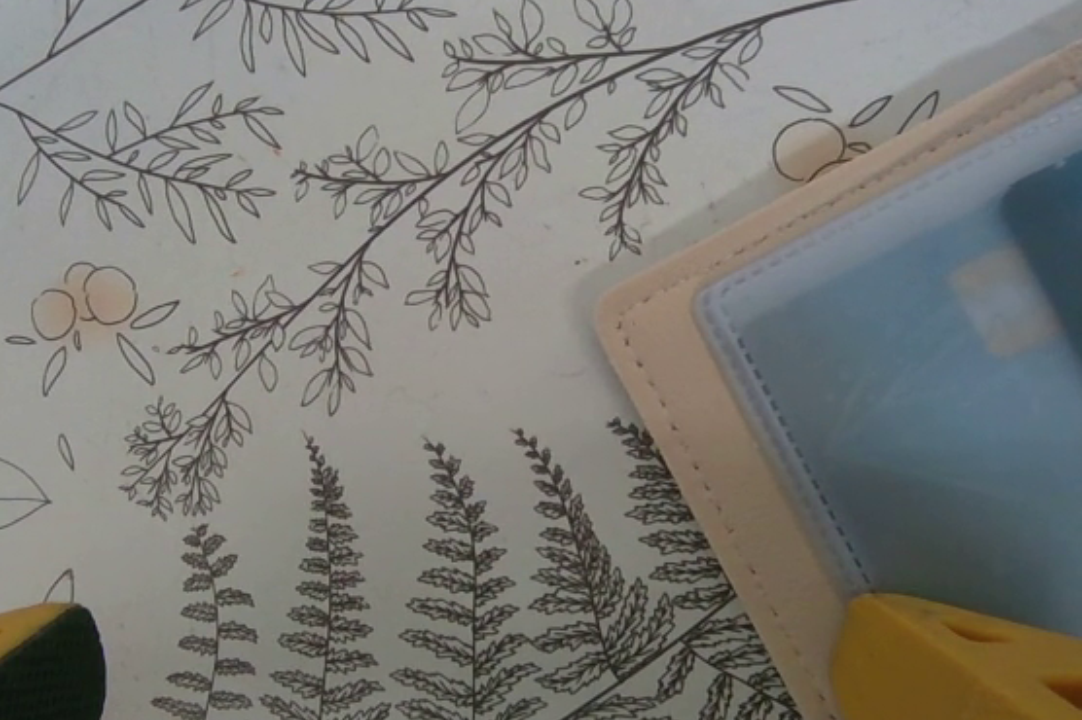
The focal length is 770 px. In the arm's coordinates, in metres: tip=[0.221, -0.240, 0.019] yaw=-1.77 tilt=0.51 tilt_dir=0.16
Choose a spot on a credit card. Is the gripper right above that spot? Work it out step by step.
Credit card: pixel (1028, 265)
Going straight down, the gripper lands at: (485, 606)
Offset right in the image ≈ 0.066 m
Offset up in the image ≈ 0.044 m
Image right, in the arm's axes = (cos(yaw), sin(yaw)) = (cos(-1.77), sin(-1.77)) = (-0.198, -0.980)
Image up, in the arm's axes = (-sin(yaw), cos(yaw)) = (0.980, -0.198)
Move = offset right × image right + offset up × image up = 0.066 × (-0.198, -0.980) + 0.044 × (0.980, -0.198) = (0.030, -0.073) m
Target = tip + move = (0.221, -0.240) + (0.030, -0.073) = (0.251, -0.313) m
Distance to move = √(0.030² + (-0.073)²) = 0.079 m
Lined up (within 0.02 m)? 0.079 ≥ 0.02, so no
